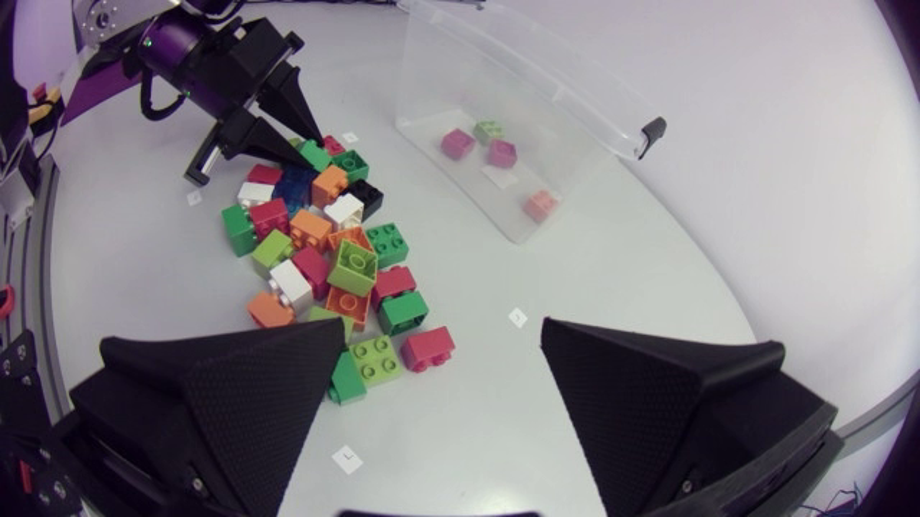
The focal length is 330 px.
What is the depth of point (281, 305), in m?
0.215
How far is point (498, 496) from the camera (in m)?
0.196
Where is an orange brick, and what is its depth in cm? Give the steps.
Position in the image: (331, 181)
Endpoints: (312, 201), (343, 170)
Span in the image = √((343 - 312)² + (201 - 170)²) = 44 px
Real span ≈ 4.1 cm
Depth = focal length · real span / span in the image = 330 · 4.1 / 44 = 30.7 cm
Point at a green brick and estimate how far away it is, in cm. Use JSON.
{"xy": [384, 237], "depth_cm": 28.3}
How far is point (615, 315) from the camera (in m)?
0.340
